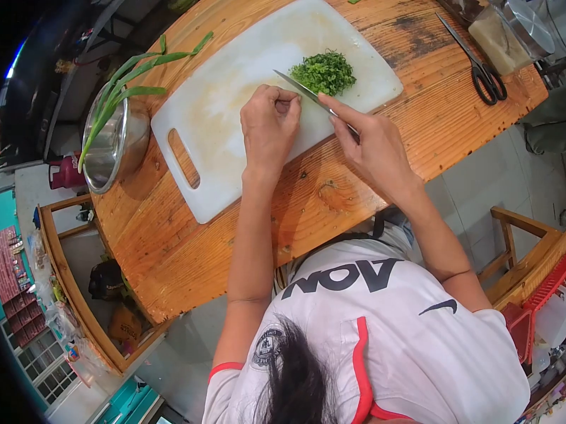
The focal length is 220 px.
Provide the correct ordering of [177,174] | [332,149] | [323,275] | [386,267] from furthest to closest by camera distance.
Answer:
[177,174], [332,149], [323,275], [386,267]

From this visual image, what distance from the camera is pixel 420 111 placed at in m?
0.24

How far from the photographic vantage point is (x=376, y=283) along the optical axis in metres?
0.21

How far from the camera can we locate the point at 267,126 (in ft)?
0.76

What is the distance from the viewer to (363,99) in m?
0.26

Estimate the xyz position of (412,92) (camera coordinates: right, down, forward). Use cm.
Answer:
(18.3, -17.9, 24.1)

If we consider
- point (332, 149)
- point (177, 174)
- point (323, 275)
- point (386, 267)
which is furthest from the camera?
point (177, 174)

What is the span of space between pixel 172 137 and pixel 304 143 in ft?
0.83

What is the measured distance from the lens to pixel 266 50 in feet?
0.91

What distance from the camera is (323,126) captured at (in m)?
0.29

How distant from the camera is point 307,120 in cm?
28.9

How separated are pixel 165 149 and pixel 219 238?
19.7 centimetres

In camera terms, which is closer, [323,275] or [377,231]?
[323,275]

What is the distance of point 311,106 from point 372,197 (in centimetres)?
15.7

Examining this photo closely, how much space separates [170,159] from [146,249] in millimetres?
225

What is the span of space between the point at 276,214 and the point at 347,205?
4.22 inches

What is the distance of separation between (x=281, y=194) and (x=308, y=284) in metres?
0.14

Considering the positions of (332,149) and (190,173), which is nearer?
(332,149)

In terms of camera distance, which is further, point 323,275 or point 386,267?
point 323,275

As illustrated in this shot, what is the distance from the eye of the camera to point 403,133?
0.854 feet

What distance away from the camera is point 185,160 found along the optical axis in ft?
1.17

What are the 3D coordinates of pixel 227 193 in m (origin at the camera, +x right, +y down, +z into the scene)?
(-0.088, -0.029, 0.338)

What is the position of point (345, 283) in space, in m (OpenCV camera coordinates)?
(0.069, 0.081, 0.229)
